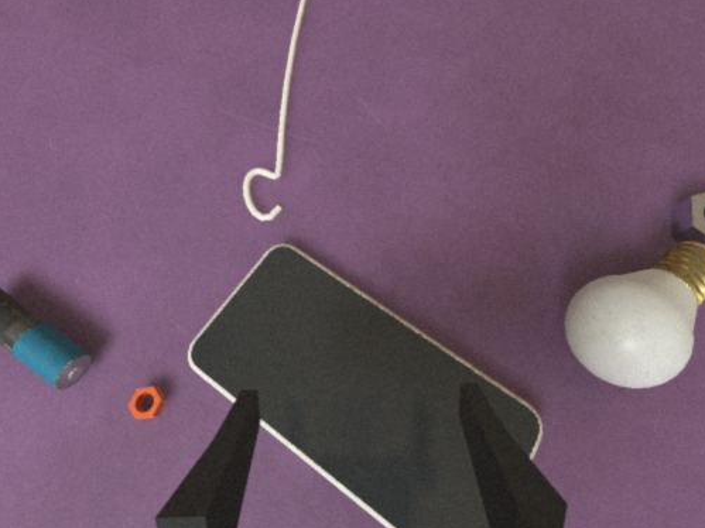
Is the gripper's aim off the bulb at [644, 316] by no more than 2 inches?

no

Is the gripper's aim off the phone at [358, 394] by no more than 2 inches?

yes

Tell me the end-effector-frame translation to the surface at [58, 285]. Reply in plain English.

Move 6.2 inches to the left, 0.1 inches up and 3.4 inches forward.

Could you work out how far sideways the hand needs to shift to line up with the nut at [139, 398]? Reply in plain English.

It's 4.0 inches to the left.

